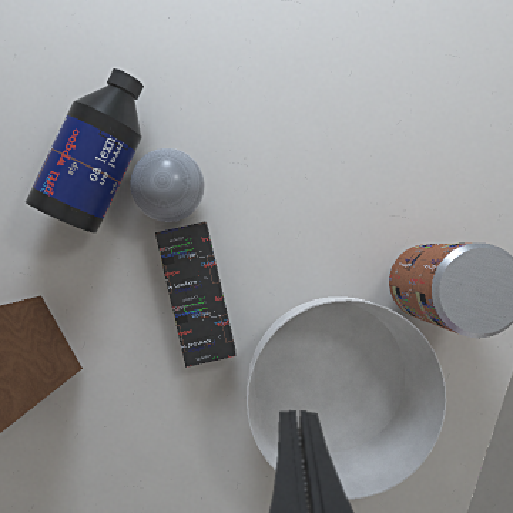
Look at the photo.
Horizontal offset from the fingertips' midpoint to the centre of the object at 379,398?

Approximately 0.118 metres

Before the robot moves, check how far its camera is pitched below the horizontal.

Approximately 87°

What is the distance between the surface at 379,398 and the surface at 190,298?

Approximately 0.212 metres

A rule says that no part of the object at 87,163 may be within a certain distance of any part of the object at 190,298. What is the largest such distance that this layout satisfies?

Approximately 0.048 metres

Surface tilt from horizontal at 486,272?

Approximately 0°

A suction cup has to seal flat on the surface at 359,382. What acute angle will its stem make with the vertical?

Approximately 0°

